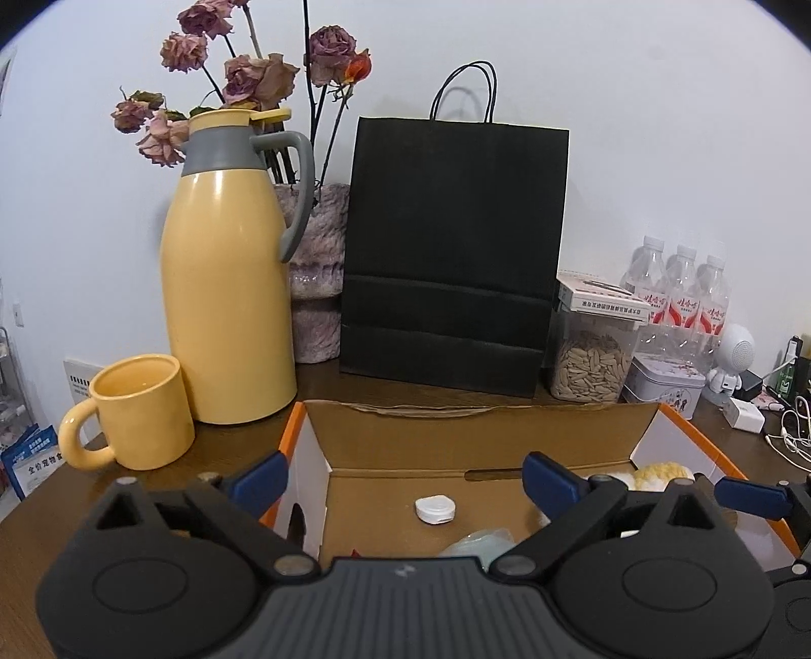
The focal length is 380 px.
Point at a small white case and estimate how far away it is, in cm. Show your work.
Pixel: (435, 510)
Edges: (416, 514), (456, 506)
Span in the image = sqrt((456 - 416)**2 + (514 - 506)**2) = 41 px
Actual span ~ 2.9 cm
Distance from the camera = focal length * actual span / span in the image = 380 * 2.9 / 41 = 26.9 cm
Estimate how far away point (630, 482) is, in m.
0.220
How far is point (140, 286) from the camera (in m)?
0.636
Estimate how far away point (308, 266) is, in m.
0.437
